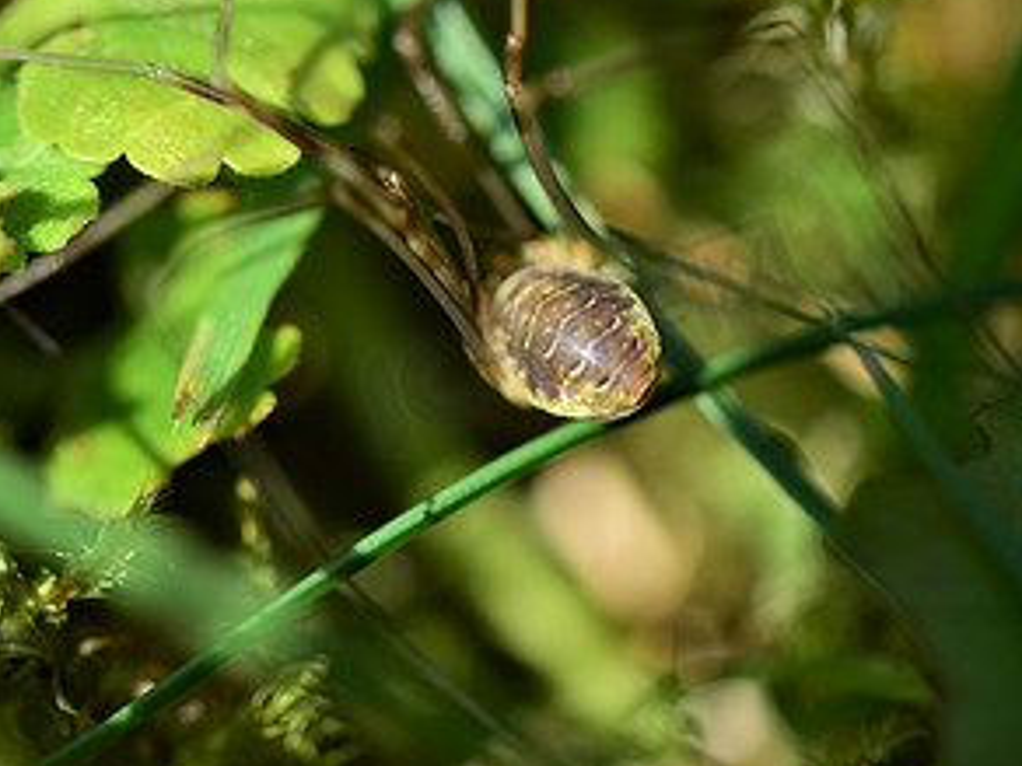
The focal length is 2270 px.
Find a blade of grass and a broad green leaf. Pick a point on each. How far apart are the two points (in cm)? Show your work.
Blade of grass: pixel (456, 505), depth ≈ 6.7 cm
Broad green leaf: pixel (183, 348), depth ≈ 7.4 cm
Gap across the image ≈ 1.0 cm
Depth gap = 7.4 - 6.7 = 0.7 cm
Distance = √(gap across the image² + depth gap²) = √(1.0² + 0.7²) = 1.2 cm
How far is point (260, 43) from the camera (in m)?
0.07
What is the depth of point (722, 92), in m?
0.09
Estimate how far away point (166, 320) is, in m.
0.07
